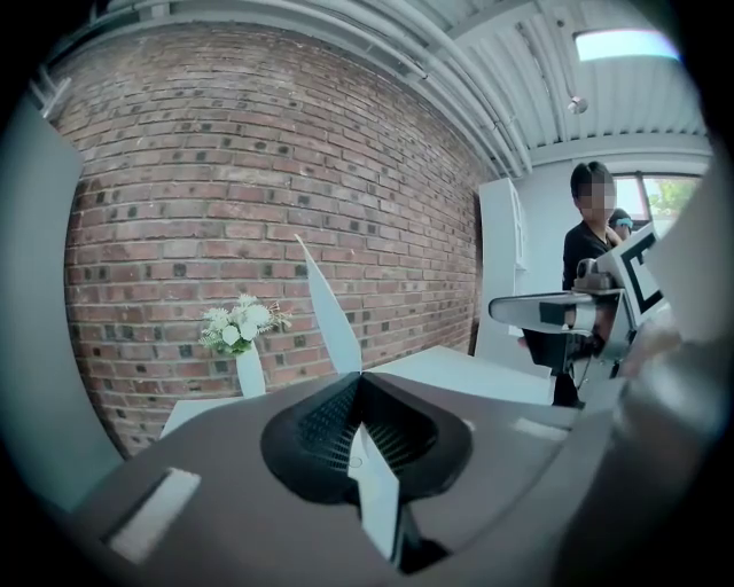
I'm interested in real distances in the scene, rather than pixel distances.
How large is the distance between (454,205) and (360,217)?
801 millimetres

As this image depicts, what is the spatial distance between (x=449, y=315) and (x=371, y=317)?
0.631 m

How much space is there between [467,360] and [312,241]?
87.4 centimetres

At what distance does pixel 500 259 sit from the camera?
1077 mm

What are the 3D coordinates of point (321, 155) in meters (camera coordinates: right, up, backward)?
(-0.159, 0.500, -0.532)

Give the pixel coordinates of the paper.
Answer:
[327, 315]

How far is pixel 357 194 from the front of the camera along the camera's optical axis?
2.059 ft

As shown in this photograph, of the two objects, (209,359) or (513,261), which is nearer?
(209,359)

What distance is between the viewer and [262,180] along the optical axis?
1.442 feet

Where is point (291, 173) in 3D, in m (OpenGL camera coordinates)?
(-0.243, 0.391, -0.487)

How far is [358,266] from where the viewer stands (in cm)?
65.5

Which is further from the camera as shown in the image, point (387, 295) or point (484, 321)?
point (484, 321)

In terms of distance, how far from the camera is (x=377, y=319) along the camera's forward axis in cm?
72.7

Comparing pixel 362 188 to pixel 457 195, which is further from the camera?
pixel 457 195

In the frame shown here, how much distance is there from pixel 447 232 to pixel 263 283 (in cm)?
103.1

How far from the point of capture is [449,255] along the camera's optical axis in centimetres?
101.0

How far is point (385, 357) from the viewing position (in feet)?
2.527

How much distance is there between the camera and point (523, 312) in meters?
0.131
